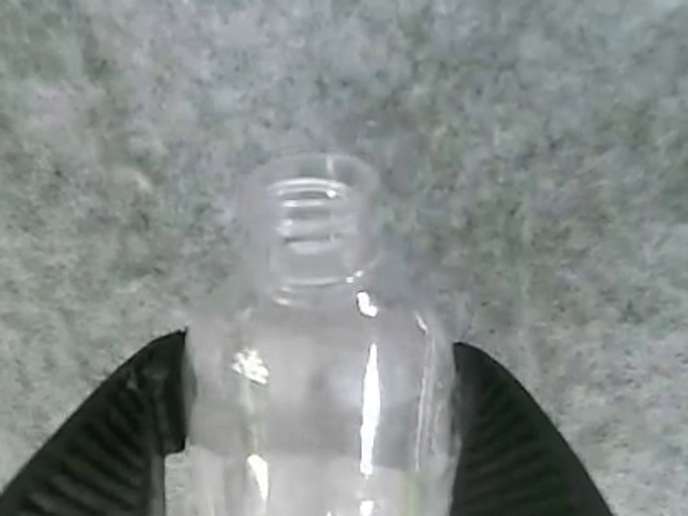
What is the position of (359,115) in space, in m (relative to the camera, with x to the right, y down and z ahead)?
(0.002, -0.023, 0.119)

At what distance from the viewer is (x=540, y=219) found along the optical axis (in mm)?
124

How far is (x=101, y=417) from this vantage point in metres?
0.11

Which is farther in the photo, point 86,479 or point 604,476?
point 604,476

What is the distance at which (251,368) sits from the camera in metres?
0.13

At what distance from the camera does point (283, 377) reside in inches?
5.01

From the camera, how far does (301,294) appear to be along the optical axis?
123mm

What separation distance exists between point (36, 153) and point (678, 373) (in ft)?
0.39

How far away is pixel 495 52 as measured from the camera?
112 millimetres

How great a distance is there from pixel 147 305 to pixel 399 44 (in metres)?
0.07

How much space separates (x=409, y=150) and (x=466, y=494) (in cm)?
5.3

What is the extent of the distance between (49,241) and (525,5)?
3.57 inches

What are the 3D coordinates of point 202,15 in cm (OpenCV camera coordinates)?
(-2.1, -3.7, 11.5)

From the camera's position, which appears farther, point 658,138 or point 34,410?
point 34,410

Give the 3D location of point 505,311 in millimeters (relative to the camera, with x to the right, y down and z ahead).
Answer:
(28, 9, 133)

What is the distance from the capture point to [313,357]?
0.13 metres

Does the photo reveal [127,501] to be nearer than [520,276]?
Yes

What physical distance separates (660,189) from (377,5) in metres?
0.05

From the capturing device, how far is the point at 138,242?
0.444 ft

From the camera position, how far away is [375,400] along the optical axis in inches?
5.02

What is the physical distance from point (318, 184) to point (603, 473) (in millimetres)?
81
